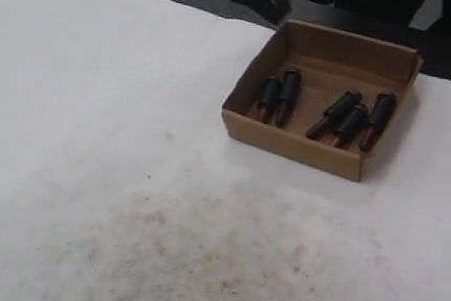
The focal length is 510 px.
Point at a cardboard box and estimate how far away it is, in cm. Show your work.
Pixel: (336, 60)
Endpoints: (248, 67), (395, 120)
Size in the image = sqrt((395 - 248)^2 + (120 - 67)^2) = 156 px
Real size: about 16.4 cm
Depth = focal length * real size / size in the image = 510 * 16.4 / 156 = 53.6 cm
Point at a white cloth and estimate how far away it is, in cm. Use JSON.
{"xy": [121, 232], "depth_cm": 48.4}
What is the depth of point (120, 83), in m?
0.597
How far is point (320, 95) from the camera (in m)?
0.563
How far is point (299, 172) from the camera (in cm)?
50.9
